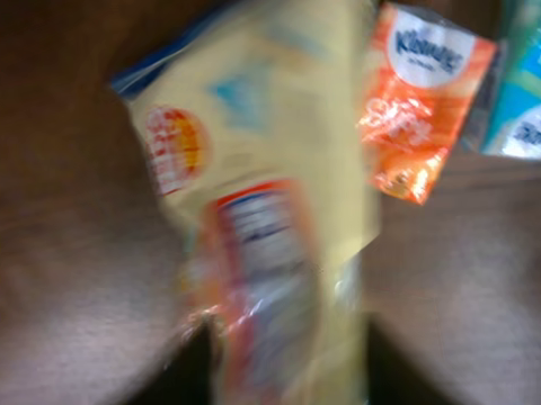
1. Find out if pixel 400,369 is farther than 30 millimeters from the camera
yep
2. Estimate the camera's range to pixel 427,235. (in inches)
7.9 inches
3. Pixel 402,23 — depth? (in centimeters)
14.3 centimeters
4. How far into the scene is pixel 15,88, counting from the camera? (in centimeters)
20.0 centimeters
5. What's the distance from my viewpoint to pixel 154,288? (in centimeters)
23.3 centimeters
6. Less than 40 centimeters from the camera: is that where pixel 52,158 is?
yep
